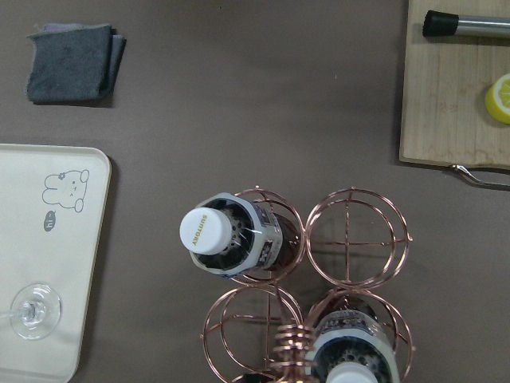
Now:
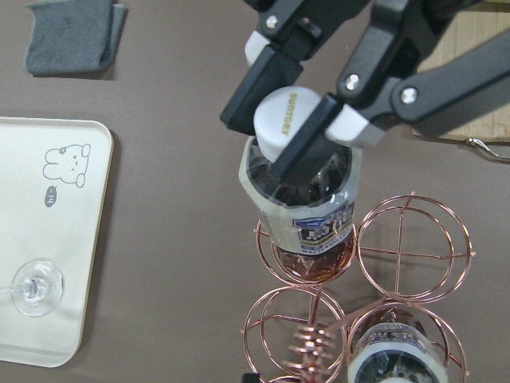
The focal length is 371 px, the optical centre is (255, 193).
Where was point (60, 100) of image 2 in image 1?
[59, 127]
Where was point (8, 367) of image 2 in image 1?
out of view
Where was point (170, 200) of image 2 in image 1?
[166, 224]
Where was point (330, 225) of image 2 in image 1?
moved
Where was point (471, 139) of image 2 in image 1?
[454, 165]
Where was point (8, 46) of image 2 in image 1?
[9, 74]
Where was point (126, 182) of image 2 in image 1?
[123, 206]
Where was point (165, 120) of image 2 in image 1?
[161, 147]
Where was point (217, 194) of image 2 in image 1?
hidden
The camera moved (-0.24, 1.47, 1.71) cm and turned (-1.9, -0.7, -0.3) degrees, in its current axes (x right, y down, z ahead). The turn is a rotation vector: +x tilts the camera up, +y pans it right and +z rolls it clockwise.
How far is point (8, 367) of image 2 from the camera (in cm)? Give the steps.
In image 1: out of view, so can't triangulate
Depth by eye: about 44.9 cm
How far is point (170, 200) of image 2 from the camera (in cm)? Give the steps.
In image 1: (166, 224)
Lens distortion: small
Without the rotation = (166, 224) rotated by (1.9, 0.7, 0.3) degrees = (171, 211)
Disparity in y = 211 - 200 = 11 px
Pixels from centre = 211 - 193 = 18 px
Depth = (focal length * move down - pixels from centre * move ahead) / disparity = (371 * 1.47 - 18 * 1.71) / 11 = (545.37 - 30.78) / 11 = 514.59 / 11 = 46.8 cm
